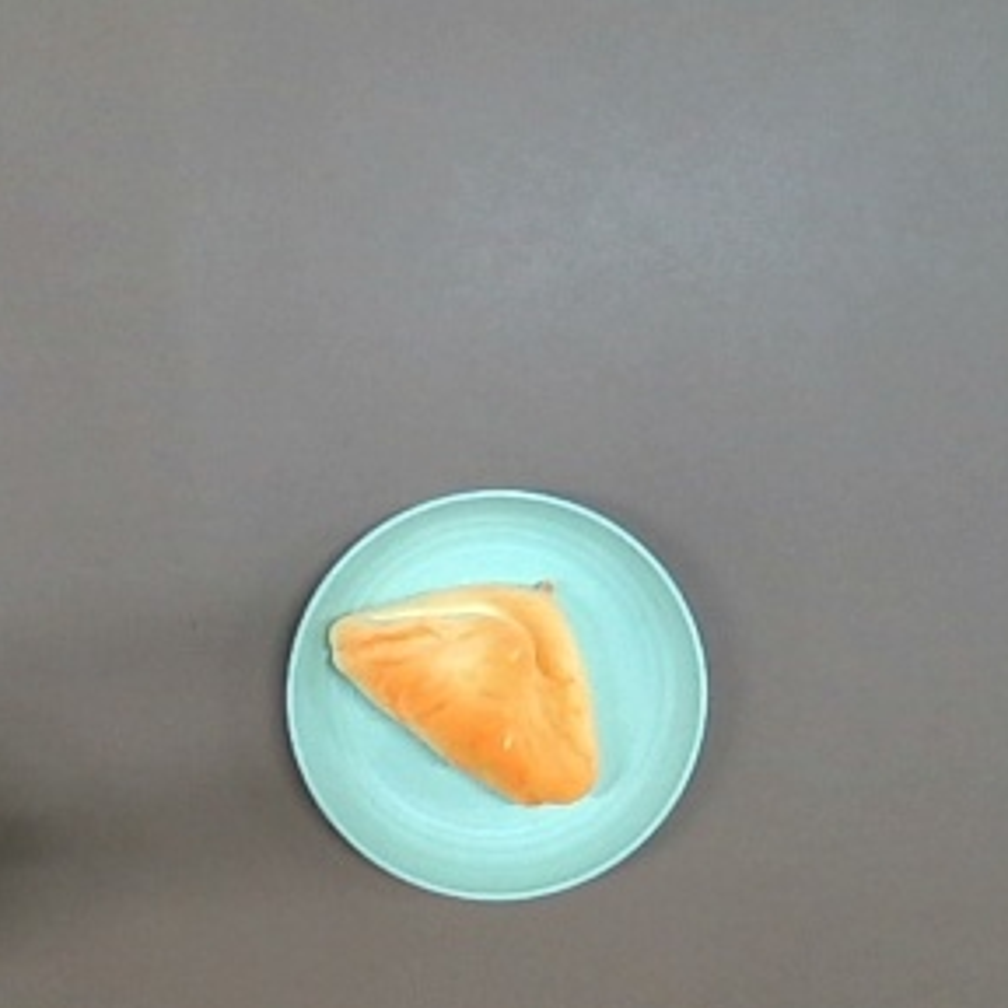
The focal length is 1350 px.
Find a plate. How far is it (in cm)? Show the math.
Pixel: (418, 817)
Edges: (288, 694), (705, 694)
Size in pixels = 705 − 288 = 417 px
Actual size ≈ 20.1 cm
Distance = focal length × actual size ÷ size in pixels = 1350 × 20.1 ÷ 417 = 65.1 cm
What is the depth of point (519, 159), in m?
0.638
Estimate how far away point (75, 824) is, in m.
0.679
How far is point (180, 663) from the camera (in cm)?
66.9
